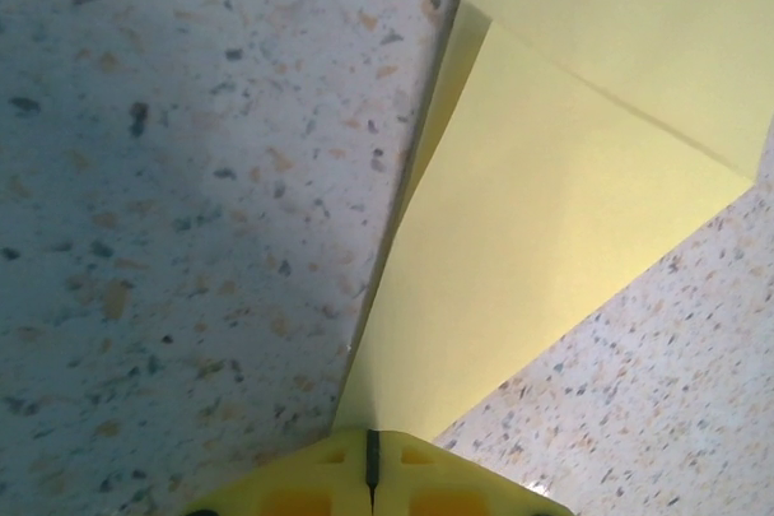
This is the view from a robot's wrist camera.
(1) Exercise: find the lateral displacement from the fingertips to the thin yellow creased paper sheet at (532, 265).
a) left: 0.031 m
b) right: 0.031 m
Solution: b) right: 0.031 m
(2) What is the forward (approach-axis) distance from the jaw tips to the thin yellow creased paper sheet at (532, 265)?
Solution: 0.022 m.
